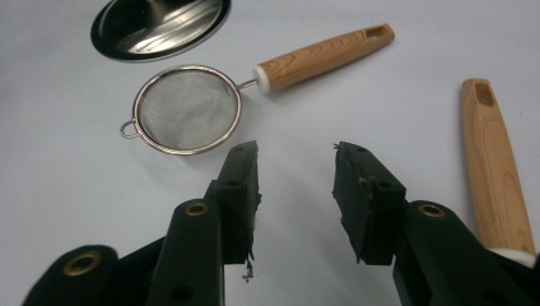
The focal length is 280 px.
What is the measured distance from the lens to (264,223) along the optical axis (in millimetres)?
162

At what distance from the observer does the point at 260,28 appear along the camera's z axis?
0.846 ft

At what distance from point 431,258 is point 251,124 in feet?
0.517

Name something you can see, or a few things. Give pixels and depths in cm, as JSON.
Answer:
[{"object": "strainer", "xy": [187, 110], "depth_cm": 20.4}]

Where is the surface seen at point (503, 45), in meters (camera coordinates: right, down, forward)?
(0.184, -0.084, 0.216)

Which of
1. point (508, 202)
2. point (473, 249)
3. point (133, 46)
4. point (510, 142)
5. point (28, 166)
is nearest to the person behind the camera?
point (473, 249)

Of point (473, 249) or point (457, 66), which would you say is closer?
point (473, 249)

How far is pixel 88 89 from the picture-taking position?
0.784 ft

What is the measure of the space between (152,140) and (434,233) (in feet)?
0.504

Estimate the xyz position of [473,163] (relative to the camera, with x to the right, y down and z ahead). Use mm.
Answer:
(115, 6, 155)

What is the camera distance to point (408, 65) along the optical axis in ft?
0.705

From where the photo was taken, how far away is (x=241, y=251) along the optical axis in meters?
0.075

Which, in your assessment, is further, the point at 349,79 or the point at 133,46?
the point at 133,46

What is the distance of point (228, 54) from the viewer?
0.801 feet

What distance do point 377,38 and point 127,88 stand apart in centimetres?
21.0

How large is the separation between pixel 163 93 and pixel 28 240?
12.4cm

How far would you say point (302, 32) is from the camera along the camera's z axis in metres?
0.249

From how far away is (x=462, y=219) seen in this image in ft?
0.499
